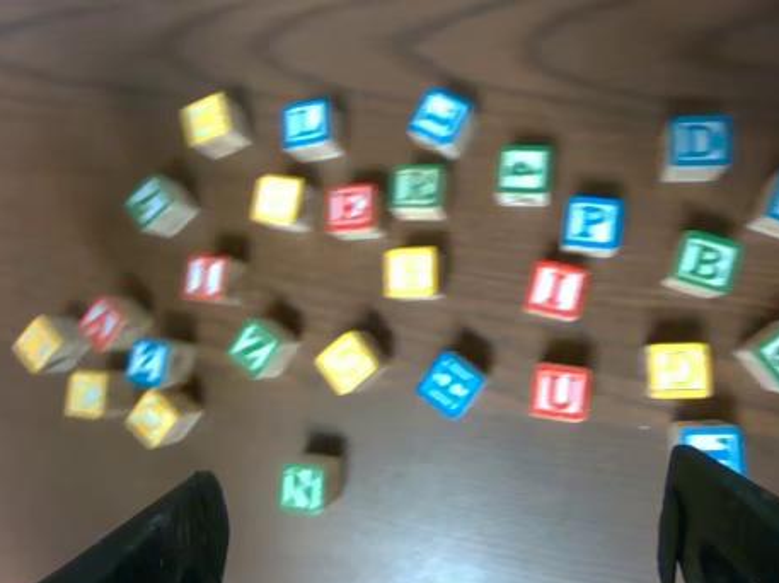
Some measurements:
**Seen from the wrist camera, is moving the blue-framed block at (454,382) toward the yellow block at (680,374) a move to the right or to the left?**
right

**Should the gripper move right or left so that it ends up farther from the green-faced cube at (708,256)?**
left

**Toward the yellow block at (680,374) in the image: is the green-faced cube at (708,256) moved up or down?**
down

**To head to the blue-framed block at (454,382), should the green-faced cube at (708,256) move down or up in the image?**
down

